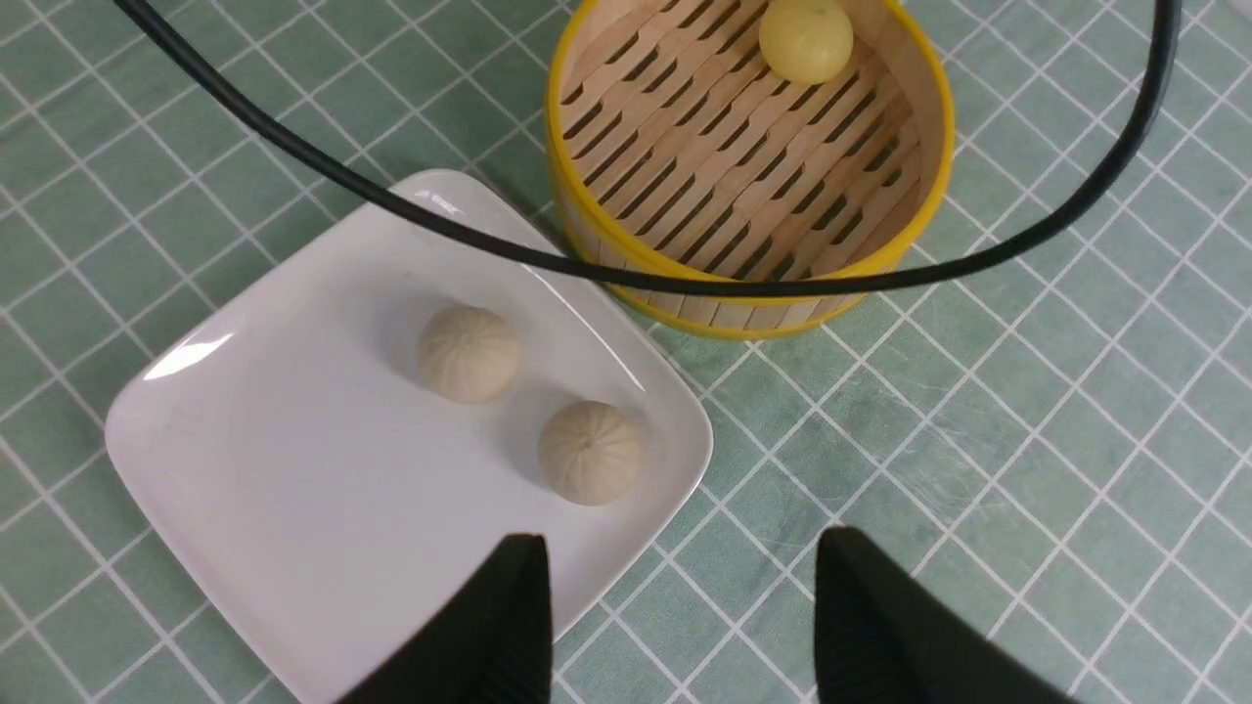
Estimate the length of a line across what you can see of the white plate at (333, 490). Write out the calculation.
True span ≈ 24.7 cm
Edge pixels: (218, 609), (607, 298)
Apparent span = sqrt((607 - 218)^2 + (609 - 298)^2) = 498 px
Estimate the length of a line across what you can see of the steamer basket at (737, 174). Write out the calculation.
True span ≈ 22.0 cm
Edge pixels: (549, 140), (953, 140)
Apparent span = 953 - 549 = 404 px
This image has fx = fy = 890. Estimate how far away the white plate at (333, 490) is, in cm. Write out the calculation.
Depth = focal length * true span / apparent span = 890 * 24.7 / 498 = 44.1 cm
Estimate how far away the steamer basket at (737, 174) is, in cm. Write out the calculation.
Depth = focal length * true span / apparent span = 890 * 22.0 / 404 = 48.5 cm
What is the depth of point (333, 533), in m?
0.452
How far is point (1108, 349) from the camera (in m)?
0.525
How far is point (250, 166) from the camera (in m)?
0.518
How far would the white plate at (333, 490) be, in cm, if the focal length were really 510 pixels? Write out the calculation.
Depth = focal length * true span / apparent span = 510 * 24.7 / 498 = 25.3 cm
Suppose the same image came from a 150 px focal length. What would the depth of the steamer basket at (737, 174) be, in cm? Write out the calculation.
Depth = focal length * true span / apparent span = 150 * 22.0 / 404 = 8.2 cm
